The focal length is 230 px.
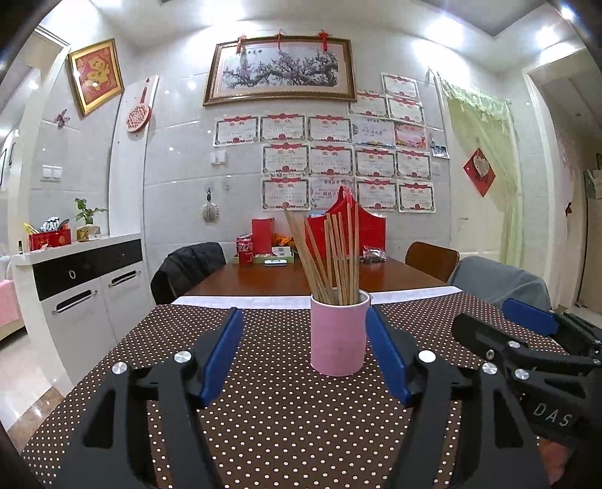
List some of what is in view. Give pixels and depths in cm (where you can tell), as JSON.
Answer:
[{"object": "red box", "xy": [364, 230]}, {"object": "black jacket", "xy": [187, 267], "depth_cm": 81.5}, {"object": "pink cup", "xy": [337, 334], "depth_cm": 27.4}, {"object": "white cabinet", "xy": [82, 285]}, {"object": "brown polka-dot tablecloth", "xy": [271, 425], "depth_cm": 19.6}]

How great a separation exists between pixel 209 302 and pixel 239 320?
485 millimetres

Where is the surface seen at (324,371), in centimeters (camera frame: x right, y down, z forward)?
(2.9, 16.4, 28.8)

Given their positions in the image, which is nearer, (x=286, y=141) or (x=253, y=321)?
(x=253, y=321)

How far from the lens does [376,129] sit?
4.078ft

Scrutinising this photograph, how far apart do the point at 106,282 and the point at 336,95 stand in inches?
67.15

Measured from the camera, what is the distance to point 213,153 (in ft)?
4.023

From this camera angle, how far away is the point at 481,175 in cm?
142.2

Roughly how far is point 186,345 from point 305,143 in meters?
1.222

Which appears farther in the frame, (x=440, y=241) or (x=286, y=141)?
(x=440, y=241)

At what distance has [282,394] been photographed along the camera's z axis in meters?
0.248

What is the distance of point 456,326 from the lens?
0.109 meters

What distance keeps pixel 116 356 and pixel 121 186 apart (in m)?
1.459

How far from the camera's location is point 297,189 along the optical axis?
128.3cm

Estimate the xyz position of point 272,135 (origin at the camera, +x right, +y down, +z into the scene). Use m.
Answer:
(-0.181, -0.681, 1.227)

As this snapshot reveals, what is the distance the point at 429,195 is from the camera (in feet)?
4.326

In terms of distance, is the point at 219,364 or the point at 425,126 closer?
the point at 219,364

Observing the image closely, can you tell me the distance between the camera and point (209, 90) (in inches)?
44.65
